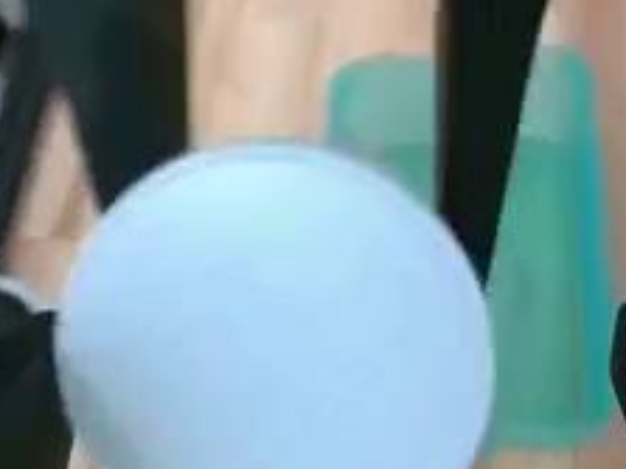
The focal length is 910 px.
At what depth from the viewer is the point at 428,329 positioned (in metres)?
0.089

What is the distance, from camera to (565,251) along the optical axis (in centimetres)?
46.9

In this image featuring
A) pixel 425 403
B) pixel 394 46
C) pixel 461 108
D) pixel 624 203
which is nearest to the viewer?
pixel 425 403

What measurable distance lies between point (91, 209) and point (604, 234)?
0.292 metres

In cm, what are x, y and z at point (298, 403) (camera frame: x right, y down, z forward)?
(-0.2, 1.7, 9.1)

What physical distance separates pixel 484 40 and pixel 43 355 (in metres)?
0.068

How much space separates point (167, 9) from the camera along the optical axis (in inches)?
5.18

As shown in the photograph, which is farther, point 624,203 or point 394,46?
point 394,46

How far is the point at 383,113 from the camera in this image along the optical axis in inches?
19.62

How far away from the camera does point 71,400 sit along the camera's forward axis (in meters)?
0.094

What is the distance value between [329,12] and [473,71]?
0.468m

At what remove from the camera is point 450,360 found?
90mm

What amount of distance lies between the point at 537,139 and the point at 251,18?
0.204 meters

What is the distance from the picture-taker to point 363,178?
0.089 m

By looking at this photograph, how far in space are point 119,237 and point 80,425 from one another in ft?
0.068

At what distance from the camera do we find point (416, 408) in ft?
0.297

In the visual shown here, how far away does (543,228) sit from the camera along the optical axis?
477mm

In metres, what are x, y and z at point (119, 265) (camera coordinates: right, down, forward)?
(-0.019, 0.003, 0.090)

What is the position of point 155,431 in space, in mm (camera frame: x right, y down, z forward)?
(-16, 20, 93)

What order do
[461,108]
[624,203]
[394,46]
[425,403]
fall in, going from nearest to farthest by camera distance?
[425,403] < [461,108] < [624,203] < [394,46]

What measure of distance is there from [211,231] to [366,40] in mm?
485
